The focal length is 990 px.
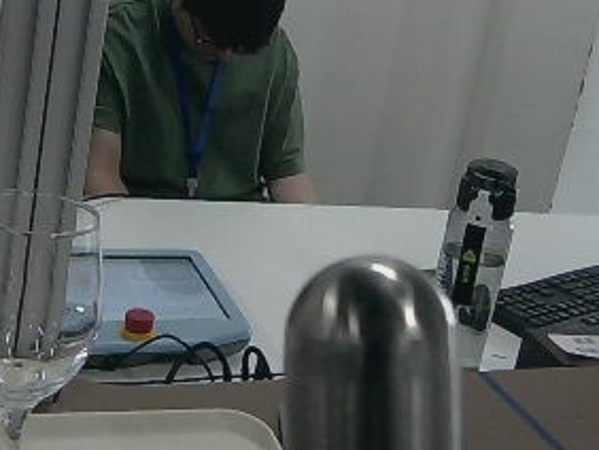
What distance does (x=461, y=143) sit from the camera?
2704mm

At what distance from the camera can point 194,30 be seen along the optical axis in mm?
1759

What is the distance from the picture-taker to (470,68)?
267.2cm

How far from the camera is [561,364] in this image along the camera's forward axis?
3.309 feet

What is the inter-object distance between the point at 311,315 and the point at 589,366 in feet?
2.82

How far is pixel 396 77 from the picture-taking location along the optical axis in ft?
9.66

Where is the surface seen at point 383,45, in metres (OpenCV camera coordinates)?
(0.250, -0.534, 2.904)

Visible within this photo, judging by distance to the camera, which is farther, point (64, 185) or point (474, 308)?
point (474, 308)

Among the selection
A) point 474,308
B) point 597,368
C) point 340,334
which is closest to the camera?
point 340,334

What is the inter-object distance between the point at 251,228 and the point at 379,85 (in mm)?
1626

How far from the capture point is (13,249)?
47.9 centimetres

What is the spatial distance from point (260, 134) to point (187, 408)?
1.29 meters

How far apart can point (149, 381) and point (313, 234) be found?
0.53 metres

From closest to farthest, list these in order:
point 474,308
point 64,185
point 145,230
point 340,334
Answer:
point 340,334 < point 64,185 < point 474,308 < point 145,230

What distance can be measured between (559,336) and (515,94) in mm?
1552

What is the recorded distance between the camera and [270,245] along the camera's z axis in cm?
136.1

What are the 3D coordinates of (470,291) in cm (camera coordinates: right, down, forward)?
(17.8, 6.9, 103.9)

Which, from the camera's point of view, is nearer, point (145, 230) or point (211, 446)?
point (211, 446)

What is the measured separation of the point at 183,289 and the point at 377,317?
1.00 meters

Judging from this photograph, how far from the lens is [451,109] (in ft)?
9.00

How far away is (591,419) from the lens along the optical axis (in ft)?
2.73

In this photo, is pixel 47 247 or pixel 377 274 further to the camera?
pixel 47 247

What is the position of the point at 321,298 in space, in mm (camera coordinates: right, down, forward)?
(3, 9, 119)
